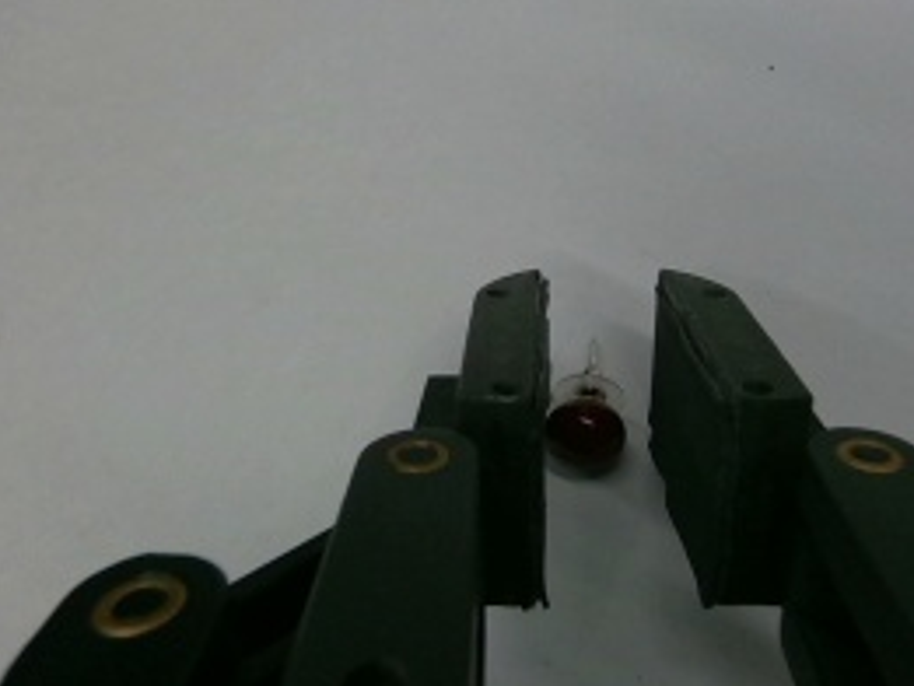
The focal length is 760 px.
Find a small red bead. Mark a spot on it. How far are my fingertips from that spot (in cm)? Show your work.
Where the fingertips would meet: pixel (594, 327), depth ≈ 11.2 cm
Small red bead: pixel (583, 432), depth ≈ 10.9 cm
Ahead = object depth - fingertip depth = 10.9 - 11.2 = -0.3 cm
Right of the fingertips ≈ -0.2 cm
Down from the fingertips ≈ 1.5 cm
Distance = sqrt(ahead^2 + right^2 + down^2) = sqrt((-0.3)^2 + (-0.2)^2 + 1.5^2) = 1.5 cm
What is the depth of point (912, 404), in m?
0.112
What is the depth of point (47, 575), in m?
0.109
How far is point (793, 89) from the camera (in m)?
0.138
